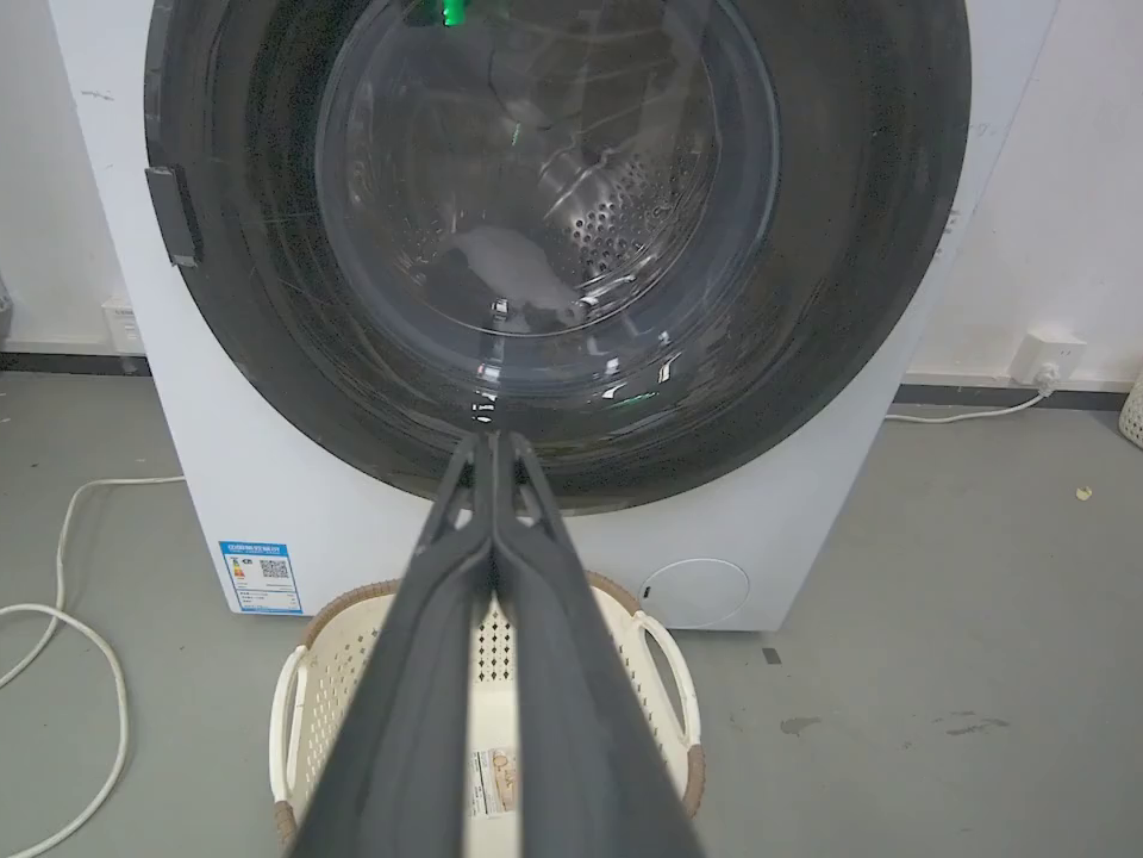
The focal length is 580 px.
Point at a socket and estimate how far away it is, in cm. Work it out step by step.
Pixel: (1048, 347)
Edges: (1016, 354), (1077, 365)
Apparent size = sqrt((1077 - 1016)**2 + (365 - 354)**2) = 62 px
Physical size ~ 10.9 cm
Distance = focal length * physical size / apparent size = 580 * 10.9 / 62 = 102.0 cm
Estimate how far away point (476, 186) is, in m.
0.42
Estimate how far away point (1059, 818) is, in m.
0.51
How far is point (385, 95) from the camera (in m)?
0.38
